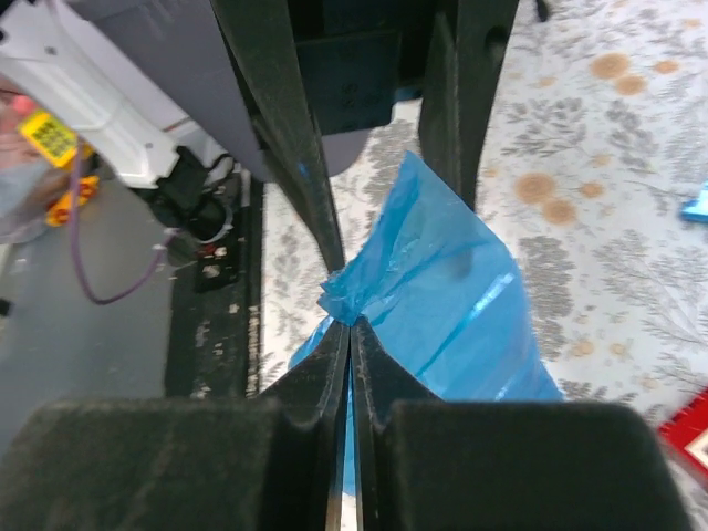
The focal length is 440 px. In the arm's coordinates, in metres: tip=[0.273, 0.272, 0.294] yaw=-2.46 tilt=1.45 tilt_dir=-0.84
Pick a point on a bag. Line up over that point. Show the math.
Bag: pixel (436, 284)
Where the gripper would land: (350, 326)
Offset right in the picture ≈ 0.028 m
Offset up in the picture ≈ 0.014 m
Picture right, in the arm's axes = (cos(yaw), sin(yaw)) = (cos(-2.46), sin(-2.46)) = (-0.777, -0.630)
Picture up, in the arm's axes = (-sin(yaw), cos(yaw)) = (0.630, -0.777)
Move = offset right × picture right + offset up × picture up = 0.028 × (-0.777, -0.630) + 0.014 × (0.630, -0.777) = (-0.013, -0.029) m
Goal = tip + move = (0.273, 0.272) + (-0.013, -0.029) = (0.260, 0.243) m
Distance to move = √((-0.013)² + (-0.029)²) = 0.032 m
Lined up to begin with (within 0.02 m)? 0.032 ≥ 0.02, so no
